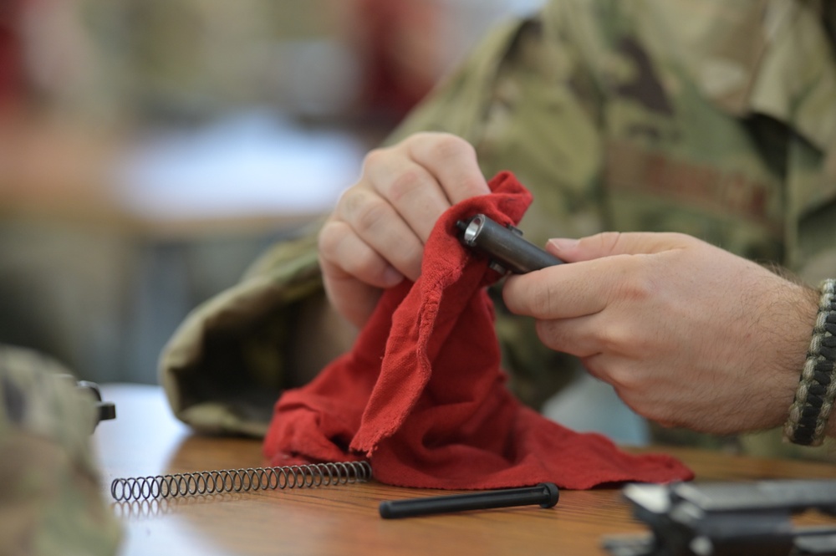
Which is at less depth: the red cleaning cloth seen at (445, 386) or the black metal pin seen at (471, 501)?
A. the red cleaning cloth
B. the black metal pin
B. the black metal pin
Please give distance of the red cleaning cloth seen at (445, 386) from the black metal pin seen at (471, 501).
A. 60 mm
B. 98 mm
B. 98 mm
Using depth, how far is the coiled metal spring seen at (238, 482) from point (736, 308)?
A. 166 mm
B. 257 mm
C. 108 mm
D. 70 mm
B. 257 mm
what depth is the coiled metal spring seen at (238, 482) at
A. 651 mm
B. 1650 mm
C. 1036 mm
A. 651 mm
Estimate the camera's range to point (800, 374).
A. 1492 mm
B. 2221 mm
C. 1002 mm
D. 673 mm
D. 673 mm
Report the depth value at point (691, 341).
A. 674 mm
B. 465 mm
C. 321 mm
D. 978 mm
A. 674 mm
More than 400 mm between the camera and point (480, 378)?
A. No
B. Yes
B. Yes
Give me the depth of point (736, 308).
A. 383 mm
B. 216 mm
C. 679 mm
C. 679 mm
